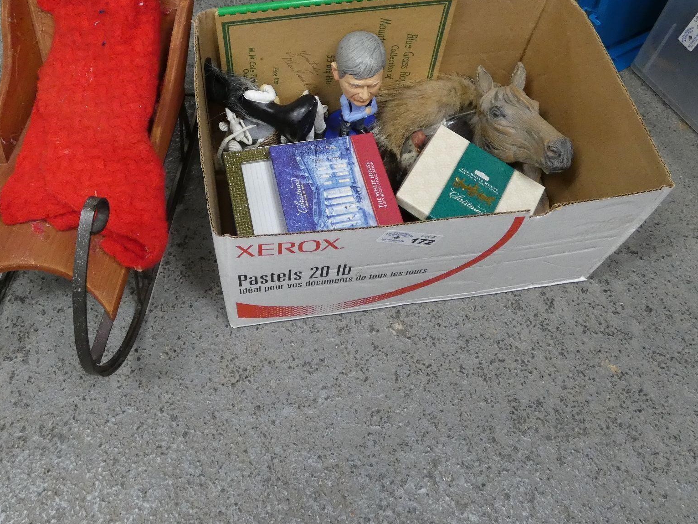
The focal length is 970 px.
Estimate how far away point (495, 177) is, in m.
0.992
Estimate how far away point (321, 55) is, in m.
1.093
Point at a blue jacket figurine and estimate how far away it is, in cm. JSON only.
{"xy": [356, 83], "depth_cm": 101.5}
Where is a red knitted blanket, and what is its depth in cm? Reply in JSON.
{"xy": [94, 104], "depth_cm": 93.8}
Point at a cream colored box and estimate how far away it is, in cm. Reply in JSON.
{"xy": [464, 181], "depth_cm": 98.5}
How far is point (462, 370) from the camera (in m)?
0.999
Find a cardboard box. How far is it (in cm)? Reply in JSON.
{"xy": [468, 241], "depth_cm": 91.0}
